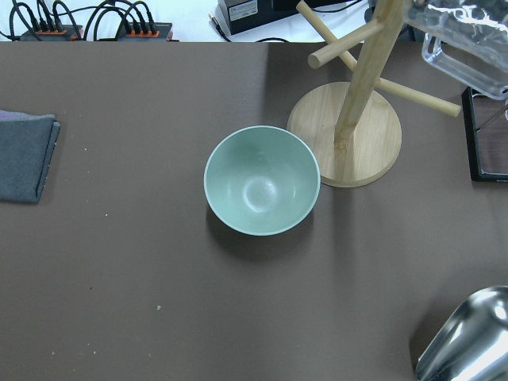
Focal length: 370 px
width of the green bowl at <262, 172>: 5.2 inches.
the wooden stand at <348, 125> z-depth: 17.4 inches.
